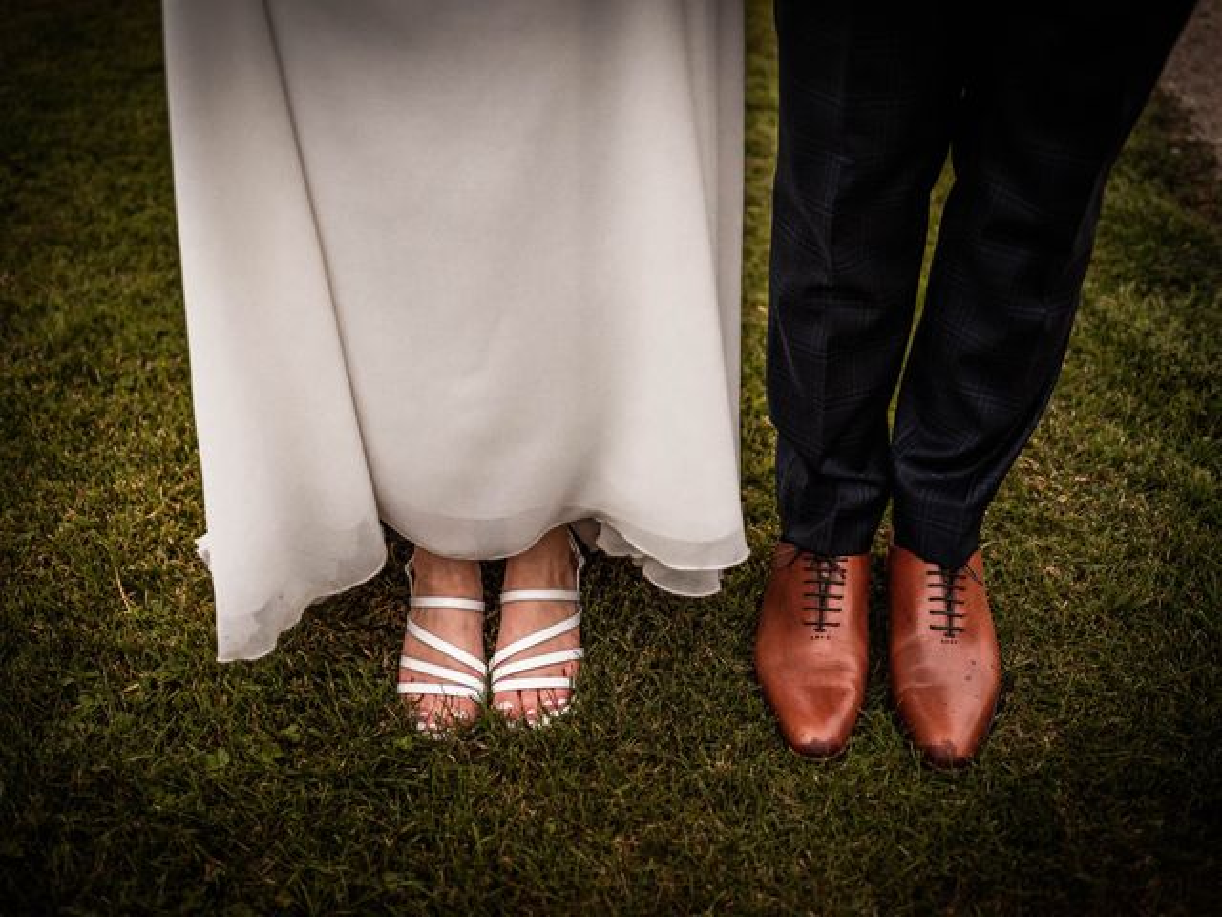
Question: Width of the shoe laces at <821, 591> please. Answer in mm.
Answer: 36 millimeters

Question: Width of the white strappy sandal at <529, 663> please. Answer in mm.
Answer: 91 millimeters

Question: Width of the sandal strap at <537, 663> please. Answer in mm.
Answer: 11 millimeters

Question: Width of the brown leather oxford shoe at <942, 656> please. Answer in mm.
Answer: 101 millimeters

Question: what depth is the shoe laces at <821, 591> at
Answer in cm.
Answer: 135.5 centimeters

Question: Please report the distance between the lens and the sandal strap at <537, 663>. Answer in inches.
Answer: 54.1 inches

